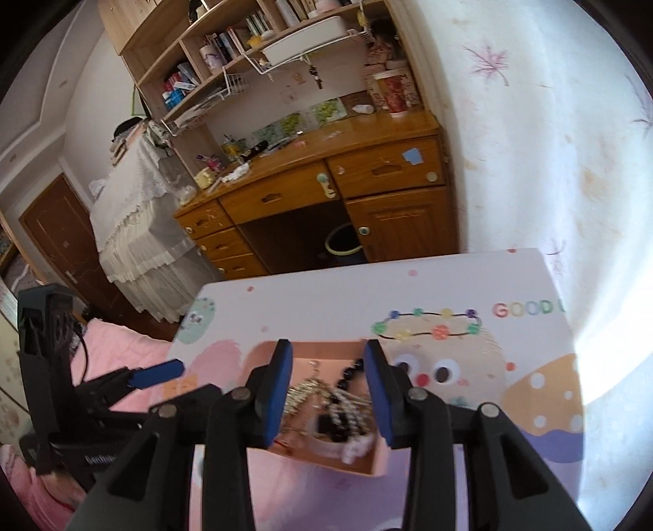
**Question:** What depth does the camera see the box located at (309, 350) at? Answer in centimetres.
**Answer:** 28.3 centimetres.

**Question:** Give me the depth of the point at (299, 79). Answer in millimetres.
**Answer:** 896 millimetres or so.

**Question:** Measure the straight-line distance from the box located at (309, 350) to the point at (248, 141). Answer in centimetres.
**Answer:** About 134.3 centimetres, straight-line.

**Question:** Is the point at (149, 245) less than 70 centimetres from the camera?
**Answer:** No

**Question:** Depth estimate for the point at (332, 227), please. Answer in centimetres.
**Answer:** 136.6 centimetres, roughly.

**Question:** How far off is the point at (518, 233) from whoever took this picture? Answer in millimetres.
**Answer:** Roughly 319 millimetres.

